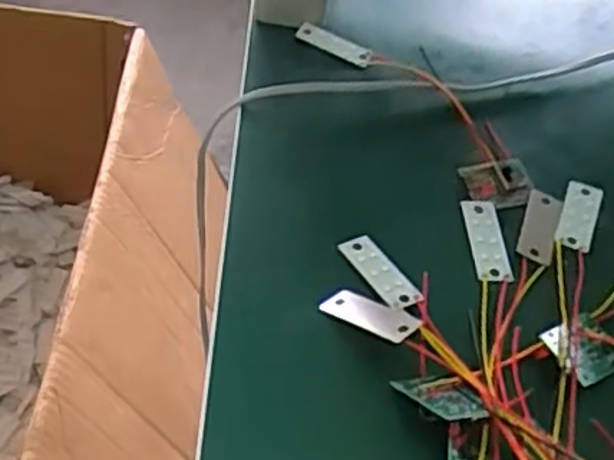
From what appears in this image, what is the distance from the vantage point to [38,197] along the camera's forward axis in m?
1.071

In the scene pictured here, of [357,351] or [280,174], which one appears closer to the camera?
[357,351]

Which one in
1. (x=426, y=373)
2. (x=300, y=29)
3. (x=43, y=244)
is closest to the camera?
(x=426, y=373)

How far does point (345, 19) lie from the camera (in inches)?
20.76

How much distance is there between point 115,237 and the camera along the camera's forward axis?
27.18 inches

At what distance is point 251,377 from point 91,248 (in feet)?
1.020

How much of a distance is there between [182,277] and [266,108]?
1.233 feet

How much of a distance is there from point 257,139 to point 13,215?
0.704m

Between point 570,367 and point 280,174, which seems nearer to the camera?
point 570,367

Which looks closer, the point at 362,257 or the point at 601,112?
the point at 362,257

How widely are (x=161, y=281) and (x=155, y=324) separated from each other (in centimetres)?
4.4

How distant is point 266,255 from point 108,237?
31.5 centimetres

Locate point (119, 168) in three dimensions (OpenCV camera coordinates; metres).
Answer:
(-0.172, -0.056, 0.730)

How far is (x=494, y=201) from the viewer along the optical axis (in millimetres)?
418

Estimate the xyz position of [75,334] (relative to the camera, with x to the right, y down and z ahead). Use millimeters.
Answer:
(-177, 80, 612)

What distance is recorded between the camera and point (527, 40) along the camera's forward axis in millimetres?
508

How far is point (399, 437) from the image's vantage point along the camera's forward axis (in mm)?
345

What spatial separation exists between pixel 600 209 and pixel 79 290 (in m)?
0.386

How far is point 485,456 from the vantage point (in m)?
0.324

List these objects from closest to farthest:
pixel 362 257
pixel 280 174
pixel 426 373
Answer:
pixel 426 373 < pixel 362 257 < pixel 280 174

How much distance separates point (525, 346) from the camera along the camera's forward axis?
14.32 inches

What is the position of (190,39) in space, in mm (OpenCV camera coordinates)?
(-234, -380, 1593)

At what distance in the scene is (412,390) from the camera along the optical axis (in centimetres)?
33.8
